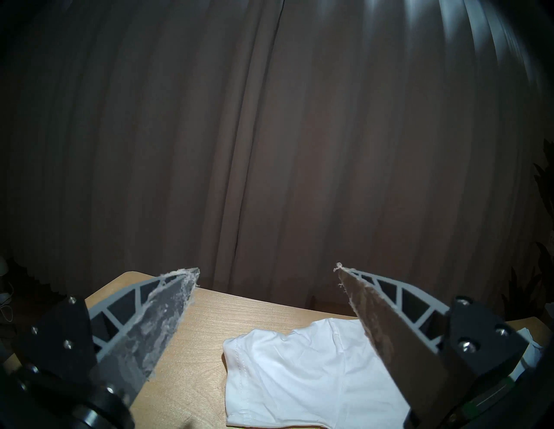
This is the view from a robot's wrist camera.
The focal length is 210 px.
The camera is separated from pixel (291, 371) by 9.5 in.
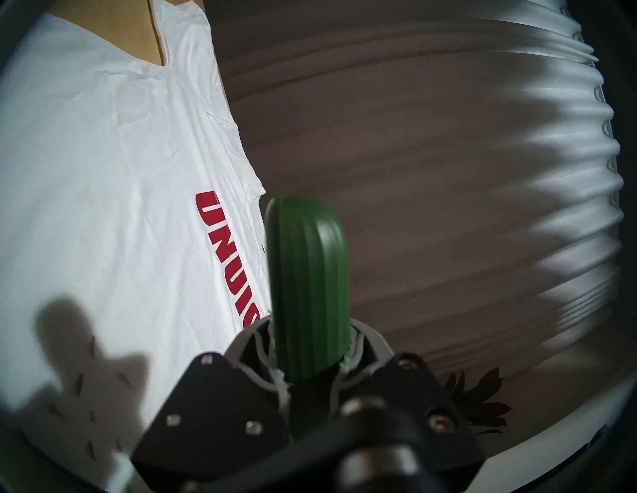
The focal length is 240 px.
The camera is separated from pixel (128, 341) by 5.0 in.
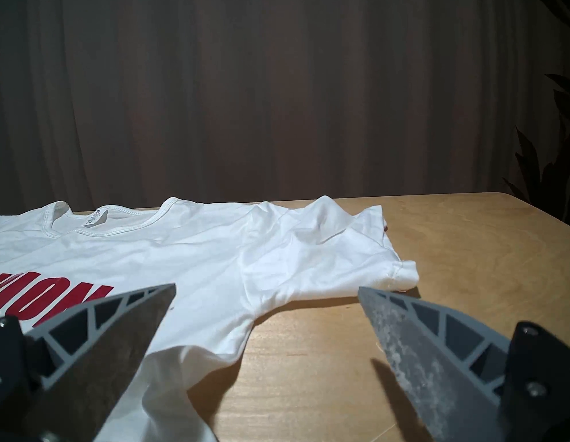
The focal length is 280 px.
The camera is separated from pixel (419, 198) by 15.0 in.
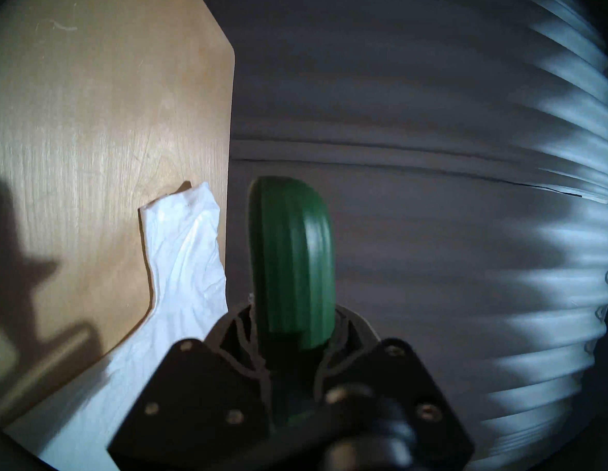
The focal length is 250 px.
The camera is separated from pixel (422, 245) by 40.6 in.
